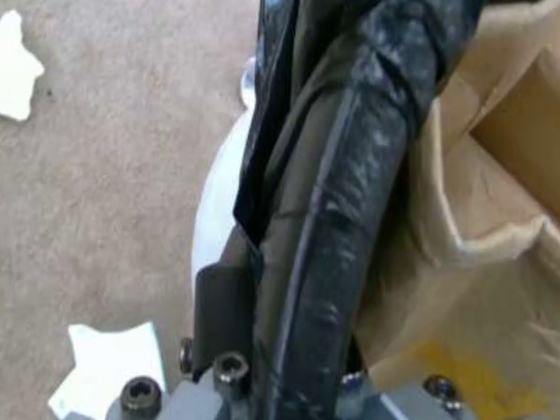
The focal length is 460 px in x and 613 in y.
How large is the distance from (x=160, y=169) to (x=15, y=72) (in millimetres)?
163

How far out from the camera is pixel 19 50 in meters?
0.434

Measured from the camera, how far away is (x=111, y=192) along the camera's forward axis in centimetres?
46.4

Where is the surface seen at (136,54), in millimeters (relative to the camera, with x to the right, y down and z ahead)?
(-175, -140, 545)

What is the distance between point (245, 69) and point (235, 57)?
0.077 ft

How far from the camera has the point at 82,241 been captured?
430 millimetres

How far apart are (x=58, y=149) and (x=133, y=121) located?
0.088 meters

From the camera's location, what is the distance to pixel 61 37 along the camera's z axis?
505 millimetres

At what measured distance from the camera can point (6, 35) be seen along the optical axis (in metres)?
0.443

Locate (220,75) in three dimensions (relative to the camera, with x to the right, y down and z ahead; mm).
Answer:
(-79, -129, 594)

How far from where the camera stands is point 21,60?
434mm

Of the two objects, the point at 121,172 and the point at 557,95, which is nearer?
the point at 557,95

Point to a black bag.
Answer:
(329, 163)

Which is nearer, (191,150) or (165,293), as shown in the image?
(165,293)

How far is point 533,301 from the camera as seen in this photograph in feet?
0.462

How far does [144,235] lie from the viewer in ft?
1.519

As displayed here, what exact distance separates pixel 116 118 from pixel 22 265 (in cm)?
16.5

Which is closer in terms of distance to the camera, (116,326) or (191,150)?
(116,326)
